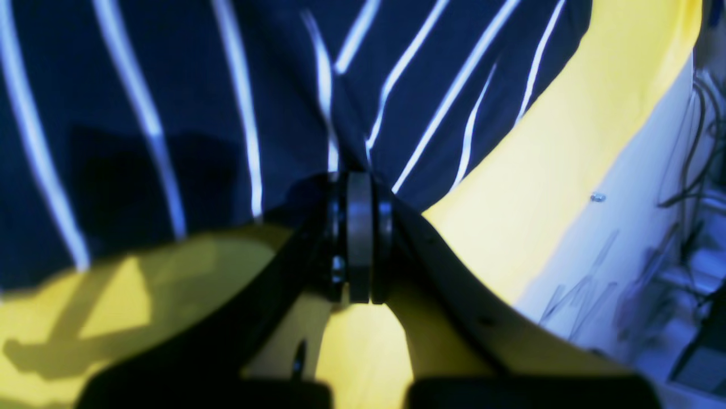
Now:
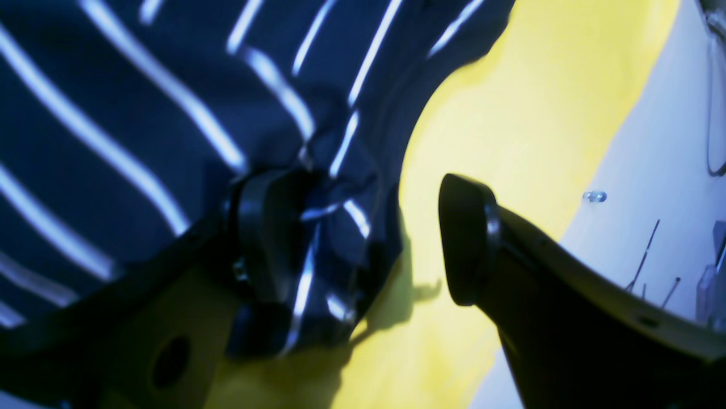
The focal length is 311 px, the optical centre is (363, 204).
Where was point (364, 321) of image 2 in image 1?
hidden
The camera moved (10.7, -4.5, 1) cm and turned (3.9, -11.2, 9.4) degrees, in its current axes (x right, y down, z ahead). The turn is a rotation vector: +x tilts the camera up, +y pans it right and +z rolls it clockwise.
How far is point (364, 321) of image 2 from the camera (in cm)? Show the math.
In image 1: hidden, so can't triangulate
Estimated depth ≈ 18.8 cm
